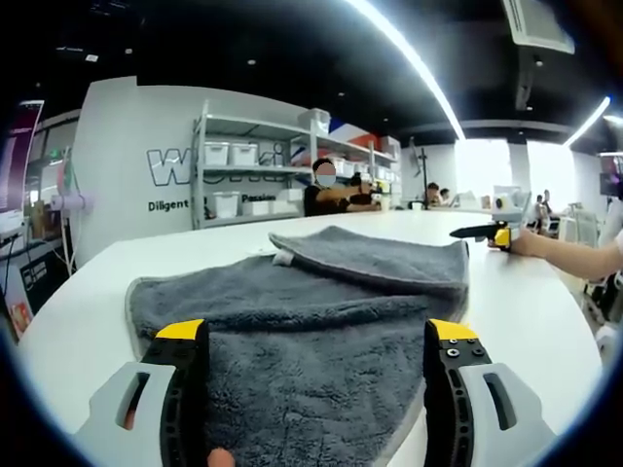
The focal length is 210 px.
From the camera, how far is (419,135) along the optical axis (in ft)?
16.584

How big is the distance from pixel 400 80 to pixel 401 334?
383.5 centimetres

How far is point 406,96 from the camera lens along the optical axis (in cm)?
308.1

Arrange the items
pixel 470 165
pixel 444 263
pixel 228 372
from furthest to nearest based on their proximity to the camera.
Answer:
pixel 470 165
pixel 444 263
pixel 228 372

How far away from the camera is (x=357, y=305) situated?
160 millimetres

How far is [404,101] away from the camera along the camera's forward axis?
10.775ft

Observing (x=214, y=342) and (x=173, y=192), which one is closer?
(x=214, y=342)

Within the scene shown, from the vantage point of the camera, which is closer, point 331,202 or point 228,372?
point 228,372

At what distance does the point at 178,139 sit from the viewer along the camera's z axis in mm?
2005

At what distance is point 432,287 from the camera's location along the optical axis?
175 mm

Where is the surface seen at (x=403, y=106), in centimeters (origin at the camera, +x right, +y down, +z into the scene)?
(187.1, -268.3, 349.3)

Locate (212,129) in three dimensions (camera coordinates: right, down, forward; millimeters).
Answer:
(-1269, -1278, 2103)

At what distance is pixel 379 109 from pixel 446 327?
4672 mm

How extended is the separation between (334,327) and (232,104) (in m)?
3.234

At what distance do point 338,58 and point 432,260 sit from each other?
3028mm

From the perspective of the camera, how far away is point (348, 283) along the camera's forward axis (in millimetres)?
237

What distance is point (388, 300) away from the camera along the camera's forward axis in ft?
0.541

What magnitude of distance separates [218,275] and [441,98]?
12.476 ft

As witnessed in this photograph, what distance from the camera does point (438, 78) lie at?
7.428 feet

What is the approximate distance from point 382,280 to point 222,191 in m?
2.751

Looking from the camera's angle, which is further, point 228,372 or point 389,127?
point 389,127

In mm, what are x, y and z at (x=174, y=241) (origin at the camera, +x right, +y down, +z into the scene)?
(-490, 30, 602)

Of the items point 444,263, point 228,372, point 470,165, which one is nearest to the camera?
point 228,372
